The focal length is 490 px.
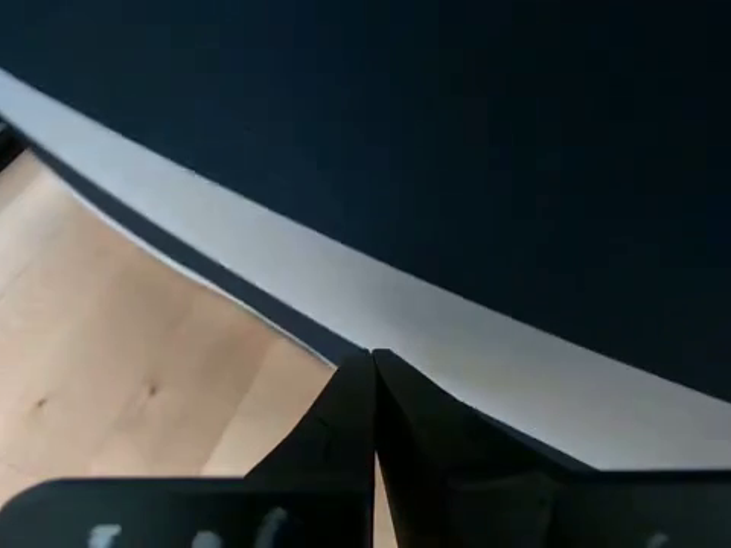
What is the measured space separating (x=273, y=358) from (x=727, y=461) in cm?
18.6

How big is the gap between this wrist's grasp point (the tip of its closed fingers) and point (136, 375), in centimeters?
16.4

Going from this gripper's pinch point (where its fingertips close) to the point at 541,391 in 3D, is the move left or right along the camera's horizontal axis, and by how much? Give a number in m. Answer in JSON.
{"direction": "right", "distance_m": 0.033}

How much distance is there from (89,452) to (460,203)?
21.2 centimetres

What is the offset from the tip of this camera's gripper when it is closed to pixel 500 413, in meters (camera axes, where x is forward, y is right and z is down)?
(0.005, 0.030, 0.011)

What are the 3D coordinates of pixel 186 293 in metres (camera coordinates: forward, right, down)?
(0.253, -0.095, 0.010)

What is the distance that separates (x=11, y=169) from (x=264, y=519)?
1.132 feet

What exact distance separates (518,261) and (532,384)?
3.4 centimetres

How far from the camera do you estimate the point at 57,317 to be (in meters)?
0.24

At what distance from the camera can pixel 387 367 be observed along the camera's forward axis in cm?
9.5

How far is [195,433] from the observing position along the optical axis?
0.21m

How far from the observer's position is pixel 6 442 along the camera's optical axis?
206mm

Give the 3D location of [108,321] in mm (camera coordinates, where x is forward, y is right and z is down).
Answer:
(241, -131, 25)

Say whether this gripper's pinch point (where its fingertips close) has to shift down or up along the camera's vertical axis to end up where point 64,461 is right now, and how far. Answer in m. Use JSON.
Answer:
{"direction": "down", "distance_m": 0.063}

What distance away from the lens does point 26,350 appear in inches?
9.01

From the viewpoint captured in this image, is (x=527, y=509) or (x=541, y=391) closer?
(x=527, y=509)

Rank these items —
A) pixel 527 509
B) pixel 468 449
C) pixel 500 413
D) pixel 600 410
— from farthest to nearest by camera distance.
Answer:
pixel 500 413 > pixel 600 410 > pixel 468 449 > pixel 527 509

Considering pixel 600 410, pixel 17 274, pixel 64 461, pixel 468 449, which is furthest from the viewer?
pixel 17 274

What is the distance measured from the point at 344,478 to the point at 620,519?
0.02 metres

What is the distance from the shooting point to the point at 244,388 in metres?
0.23

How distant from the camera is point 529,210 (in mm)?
66

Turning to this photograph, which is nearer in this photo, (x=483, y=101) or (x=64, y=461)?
(x=483, y=101)

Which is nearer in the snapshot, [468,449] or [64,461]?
[468,449]

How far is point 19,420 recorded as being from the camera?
0.21m

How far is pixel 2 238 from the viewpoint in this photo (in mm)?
263

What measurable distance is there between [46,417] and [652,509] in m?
0.25

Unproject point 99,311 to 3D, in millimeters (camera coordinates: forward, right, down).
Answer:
(243, -138, 19)
